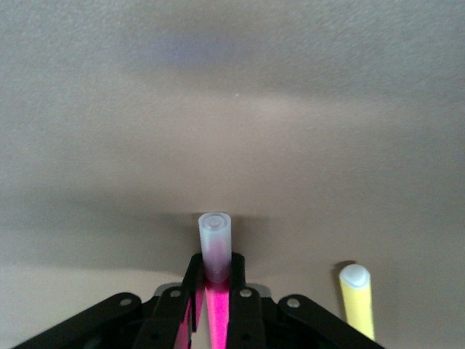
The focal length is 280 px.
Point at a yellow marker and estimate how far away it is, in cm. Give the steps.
Location: (357, 302)
Endpoints: (343, 303), (371, 301)
Apparent span = sqrt((371 - 343)**2 + (303 - 301)**2) = 28 px
True span ~ 1.7 cm
Depth = focal length * true span / apparent span = 280 * 1.7 / 28 = 17.0 cm
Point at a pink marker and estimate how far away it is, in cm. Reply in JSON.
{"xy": [215, 280], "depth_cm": 15.0}
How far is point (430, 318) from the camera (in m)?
0.187
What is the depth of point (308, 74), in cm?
10.6
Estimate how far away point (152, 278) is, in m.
0.166
